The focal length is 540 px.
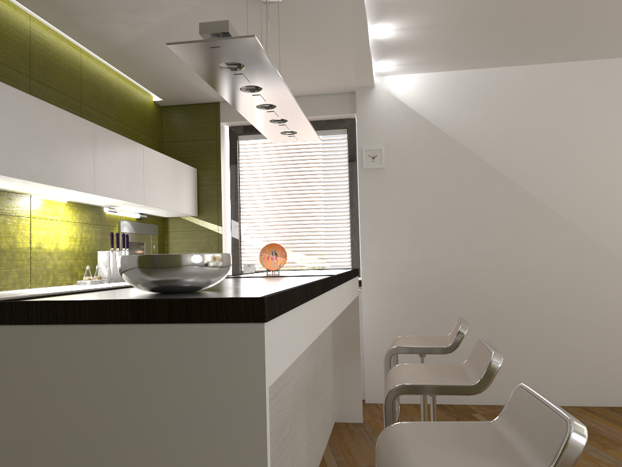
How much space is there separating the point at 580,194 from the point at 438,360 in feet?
5.76

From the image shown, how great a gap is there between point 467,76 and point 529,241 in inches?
57.2

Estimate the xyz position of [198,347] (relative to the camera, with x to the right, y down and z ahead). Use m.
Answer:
(-0.24, 0.24, 1.16)

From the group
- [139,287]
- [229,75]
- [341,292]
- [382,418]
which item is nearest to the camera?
[139,287]

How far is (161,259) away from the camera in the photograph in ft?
4.47

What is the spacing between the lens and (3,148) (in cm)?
248

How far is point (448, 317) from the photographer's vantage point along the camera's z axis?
4427 mm

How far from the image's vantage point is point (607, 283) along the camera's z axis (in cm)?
425

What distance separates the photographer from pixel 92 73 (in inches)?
152

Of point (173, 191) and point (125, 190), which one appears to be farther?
point (173, 191)

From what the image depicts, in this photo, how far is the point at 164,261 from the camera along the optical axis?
4.47 feet

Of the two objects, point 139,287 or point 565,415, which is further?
point 139,287

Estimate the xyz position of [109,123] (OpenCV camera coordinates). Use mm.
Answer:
(-1521, -826, 4056)

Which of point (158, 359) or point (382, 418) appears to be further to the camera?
point (382, 418)

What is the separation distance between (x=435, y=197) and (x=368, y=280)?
2.92 ft

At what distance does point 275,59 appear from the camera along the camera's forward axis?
392 cm

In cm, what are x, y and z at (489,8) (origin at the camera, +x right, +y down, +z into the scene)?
(112, -141, 339)

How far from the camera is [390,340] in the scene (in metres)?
4.49

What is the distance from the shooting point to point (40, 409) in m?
1.21

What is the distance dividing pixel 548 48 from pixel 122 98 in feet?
10.9

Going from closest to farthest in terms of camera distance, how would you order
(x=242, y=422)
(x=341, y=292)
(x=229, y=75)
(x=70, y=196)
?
(x=242, y=422) < (x=229, y=75) < (x=341, y=292) < (x=70, y=196)

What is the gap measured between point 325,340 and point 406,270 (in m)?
1.19

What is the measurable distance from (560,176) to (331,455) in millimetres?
2811
